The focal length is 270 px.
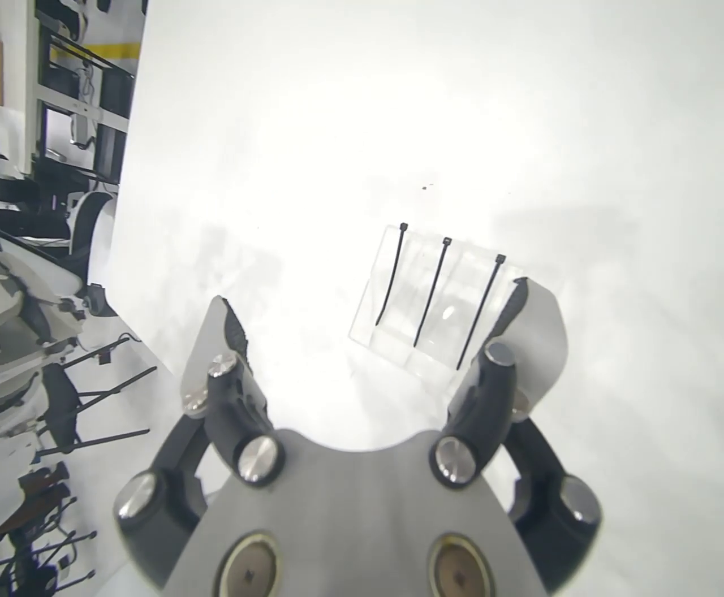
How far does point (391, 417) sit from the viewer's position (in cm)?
23.0

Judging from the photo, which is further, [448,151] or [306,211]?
[306,211]

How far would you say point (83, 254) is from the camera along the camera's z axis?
1.304 meters

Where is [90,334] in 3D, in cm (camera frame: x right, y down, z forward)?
(-273.7, 48.3, 245.1)

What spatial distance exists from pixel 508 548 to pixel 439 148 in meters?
0.219

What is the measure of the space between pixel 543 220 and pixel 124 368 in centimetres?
311.8

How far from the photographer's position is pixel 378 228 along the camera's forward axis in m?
0.226

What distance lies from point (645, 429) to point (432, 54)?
0.970ft

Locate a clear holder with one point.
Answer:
[390, 344]

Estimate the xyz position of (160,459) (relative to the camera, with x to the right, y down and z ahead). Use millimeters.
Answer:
(-60, 50, 72)

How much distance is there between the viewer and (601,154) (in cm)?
15.6

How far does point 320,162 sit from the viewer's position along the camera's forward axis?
24.9 cm

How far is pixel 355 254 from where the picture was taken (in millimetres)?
238

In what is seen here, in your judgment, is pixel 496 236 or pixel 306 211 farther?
pixel 306 211

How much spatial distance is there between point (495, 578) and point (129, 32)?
2.572 m

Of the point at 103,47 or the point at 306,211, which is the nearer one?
the point at 306,211

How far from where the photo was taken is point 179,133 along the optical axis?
0.360 m

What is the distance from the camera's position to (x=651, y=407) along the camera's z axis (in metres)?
0.154
